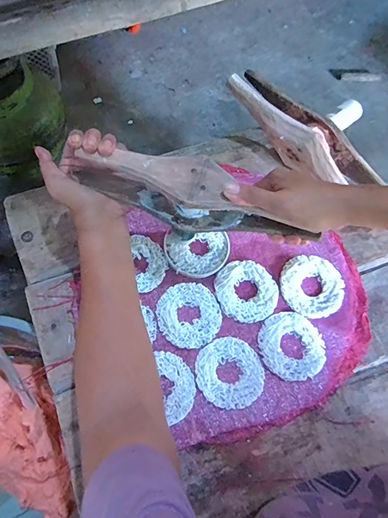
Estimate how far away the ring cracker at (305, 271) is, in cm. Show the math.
Edge pixels: (280, 285), (345, 285)
Real size ≈ 8.6 cm
Apparent size = 345 - 280 = 65 px
Focal length ≈ 380 px
Depth = focal length × real size / apparent size = 380 × 8.6 / 65 = 50.3 cm
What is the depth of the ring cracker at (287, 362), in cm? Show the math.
Edge pixels: (292, 311), (292, 381)
Real size ≈ 8.6 cm
Apparent size = 381 - 311 = 70 px
Depth = focal length × real size / apparent size = 380 × 8.6 / 70 = 46.7 cm
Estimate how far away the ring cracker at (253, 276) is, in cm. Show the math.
Edge pixels: (215, 291), (279, 291)
Real size ≈ 8.3 cm
Apparent size = 279 - 215 = 64 px
Depth = focal length × real size / apparent size = 380 × 8.3 / 64 = 49.3 cm
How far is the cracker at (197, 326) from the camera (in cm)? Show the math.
Edge pixels: (156, 315), (222, 316)
Real size ≈ 8.2 cm
Apparent size = √((222 - 156)² + (316 - 315)²) = 66 px
Depth = focal length × real size / apparent size = 380 × 8.2 / 66 = 47.2 cm
